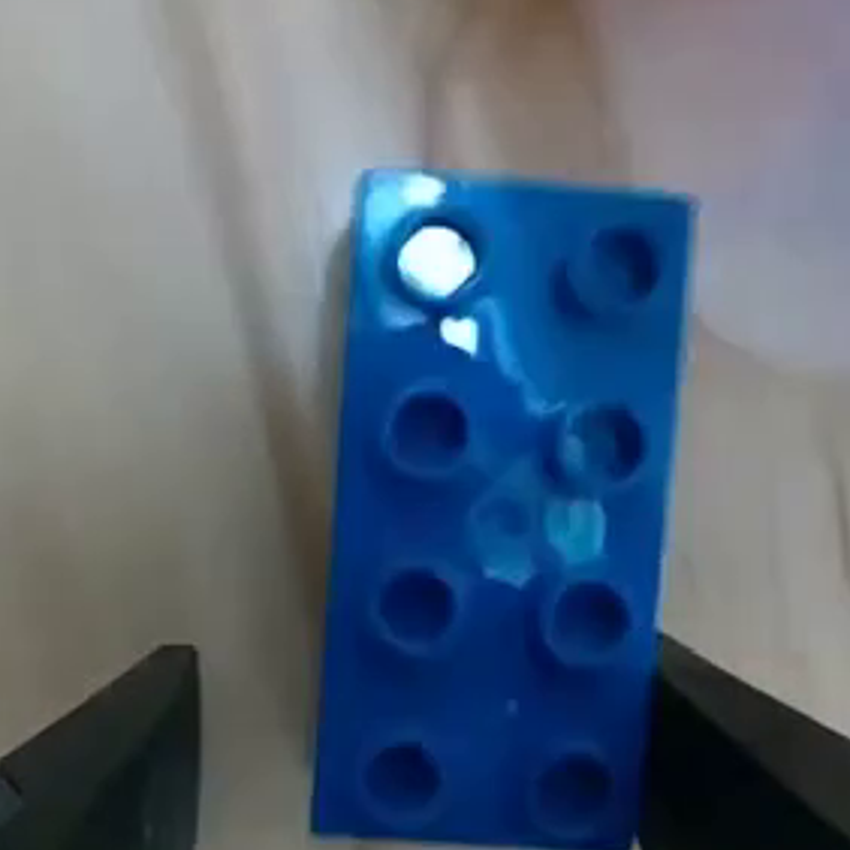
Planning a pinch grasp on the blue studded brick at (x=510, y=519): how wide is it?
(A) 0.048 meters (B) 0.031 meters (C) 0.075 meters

B

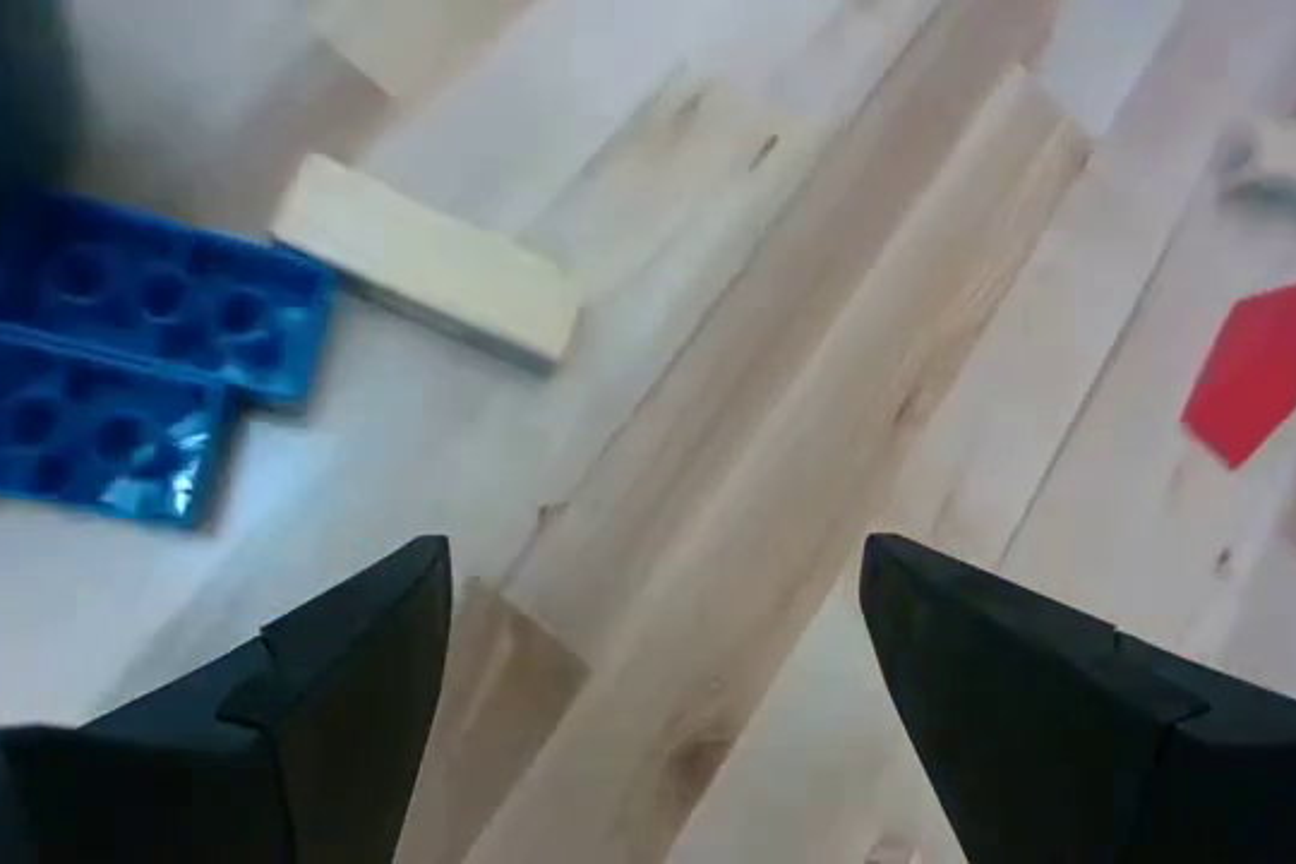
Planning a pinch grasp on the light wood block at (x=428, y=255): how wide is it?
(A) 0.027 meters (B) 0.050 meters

A

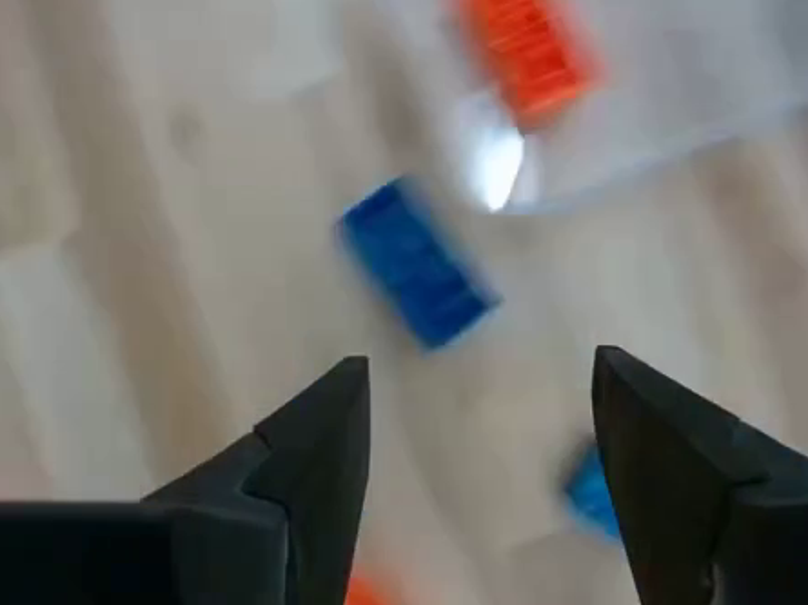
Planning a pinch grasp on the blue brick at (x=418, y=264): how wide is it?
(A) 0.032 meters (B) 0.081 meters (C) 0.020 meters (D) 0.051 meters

A

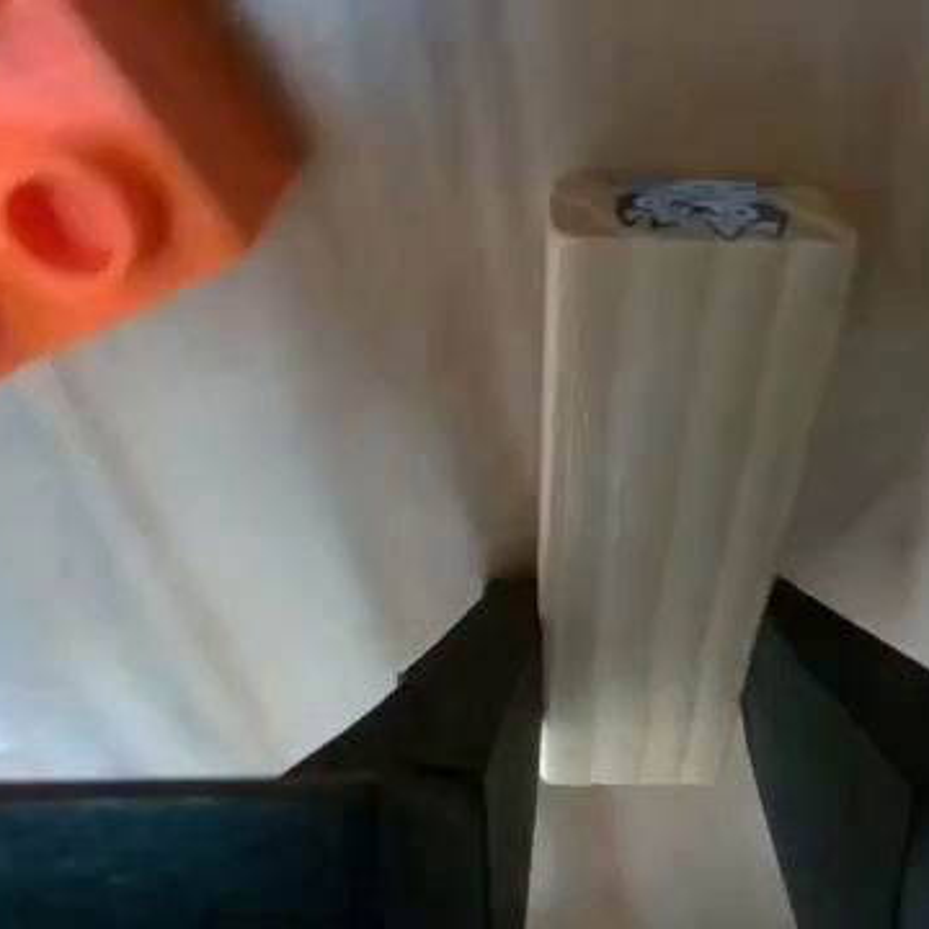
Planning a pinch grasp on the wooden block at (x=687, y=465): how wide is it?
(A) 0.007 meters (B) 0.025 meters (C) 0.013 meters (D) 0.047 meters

B

